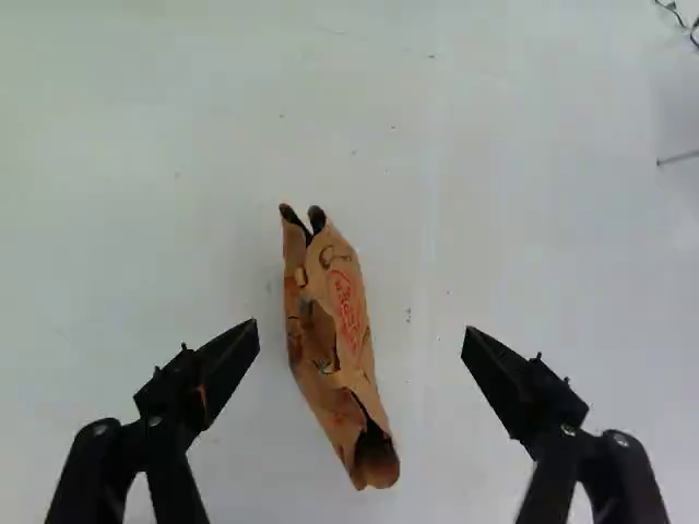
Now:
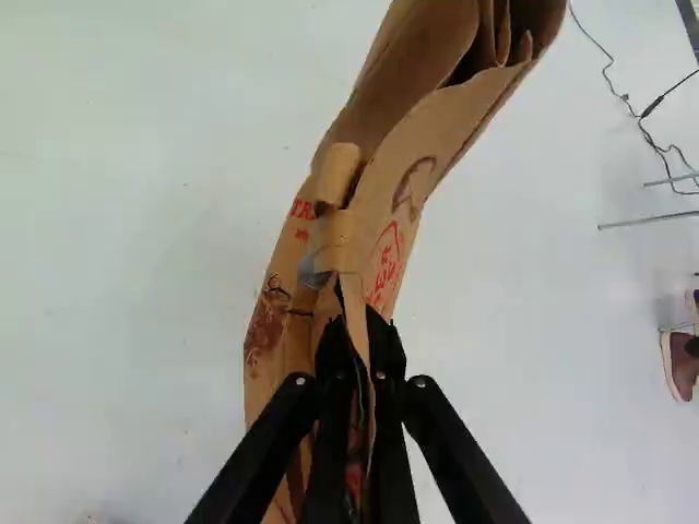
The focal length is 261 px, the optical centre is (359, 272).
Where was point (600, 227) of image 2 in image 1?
[658, 163]
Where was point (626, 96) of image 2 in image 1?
[672, 5]
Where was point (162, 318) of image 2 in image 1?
[173, 318]
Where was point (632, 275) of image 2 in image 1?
[698, 216]
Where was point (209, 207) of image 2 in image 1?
[204, 191]
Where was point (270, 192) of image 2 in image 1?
[269, 165]
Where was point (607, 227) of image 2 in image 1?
[667, 162]
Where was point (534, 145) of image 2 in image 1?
[574, 71]
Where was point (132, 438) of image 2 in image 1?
hidden
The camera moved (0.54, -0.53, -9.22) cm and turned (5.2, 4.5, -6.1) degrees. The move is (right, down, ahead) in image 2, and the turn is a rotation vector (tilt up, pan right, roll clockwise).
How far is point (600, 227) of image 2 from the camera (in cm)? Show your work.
Match in image 1: (658, 163)
Lens distortion: too large to triangulate
Depth ≈ 112.8 cm
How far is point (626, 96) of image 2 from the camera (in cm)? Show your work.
Match in image 1: (672, 5)
Lens distortion: too large to triangulate
Depth ≈ 140.7 cm
